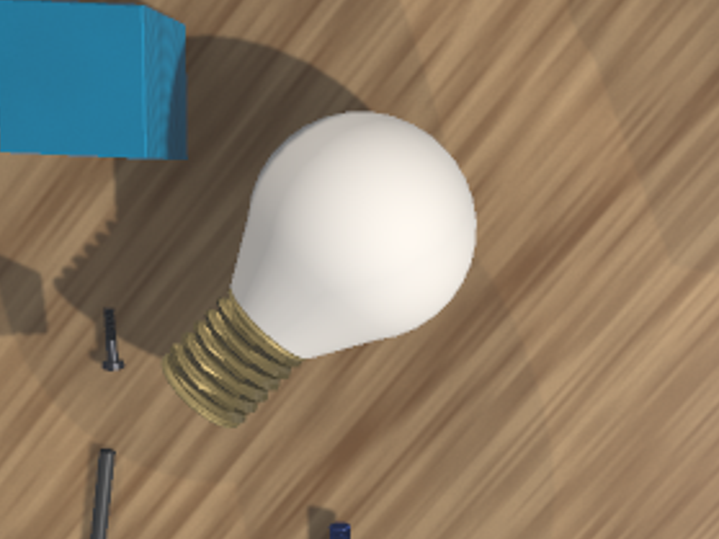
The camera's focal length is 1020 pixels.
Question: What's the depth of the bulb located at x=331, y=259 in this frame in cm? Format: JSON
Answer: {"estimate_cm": 22.6}

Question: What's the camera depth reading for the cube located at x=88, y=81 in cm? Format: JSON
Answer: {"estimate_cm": 24.8}

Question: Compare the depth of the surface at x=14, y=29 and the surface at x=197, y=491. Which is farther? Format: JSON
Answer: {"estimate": "surface at x=197, y=491"}

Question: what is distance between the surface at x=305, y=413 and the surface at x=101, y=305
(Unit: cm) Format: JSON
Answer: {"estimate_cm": 6.2}

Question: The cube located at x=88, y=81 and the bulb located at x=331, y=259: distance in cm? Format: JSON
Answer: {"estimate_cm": 7.1}

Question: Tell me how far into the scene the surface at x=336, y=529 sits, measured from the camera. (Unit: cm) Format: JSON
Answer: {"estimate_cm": 27.8}

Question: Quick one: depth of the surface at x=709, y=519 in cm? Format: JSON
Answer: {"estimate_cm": 27.4}

